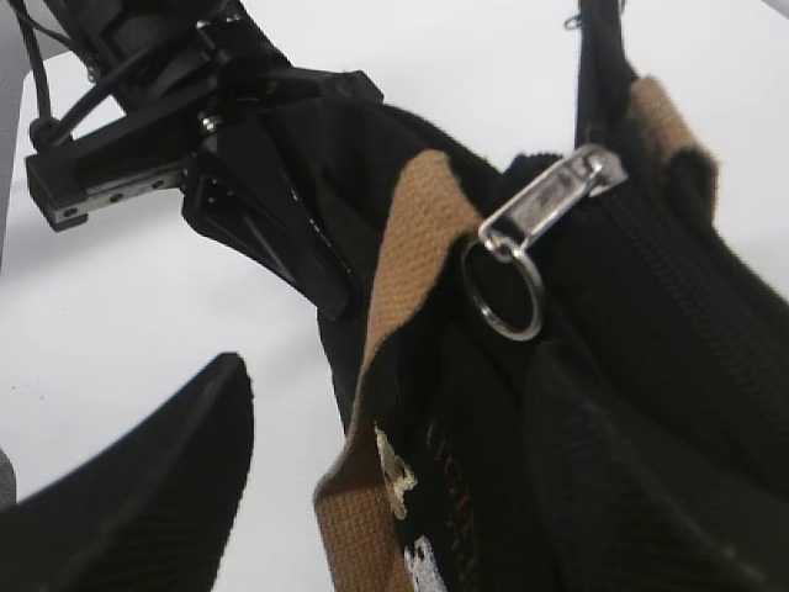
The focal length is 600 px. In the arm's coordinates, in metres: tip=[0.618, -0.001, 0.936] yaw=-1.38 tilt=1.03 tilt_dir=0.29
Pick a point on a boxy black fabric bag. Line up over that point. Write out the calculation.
Boxy black fabric bag: pixel (469, 493)
Where the gripper would land: (424, 490)
Error right in the image ≈ 0.012 m
Error up in the image ≈ -0.005 m
Image right, in the arm's axes = (cos(yaw), sin(yaw)) = (cos(-1.38), sin(-1.38)) = (0.190, -0.982)
Image up, in the arm's axes = (-sin(yaw), cos(yaw)) = (0.982, 0.190)
Move = error right × image right + error up × image up = 0.012 × (0.190, -0.982) + (-0.005) × (0.982, 0.190) = (-0.003, -0.013) m
Goal = tip + move = (0.618, -0.001) + (-0.003, -0.013) = (0.615, -0.014) m
Length of the move = √((-0.003)² + (-0.013)²) = 0.013 m
Lined up already (within 0.02 m)? 0.013 < 0.02, so yes
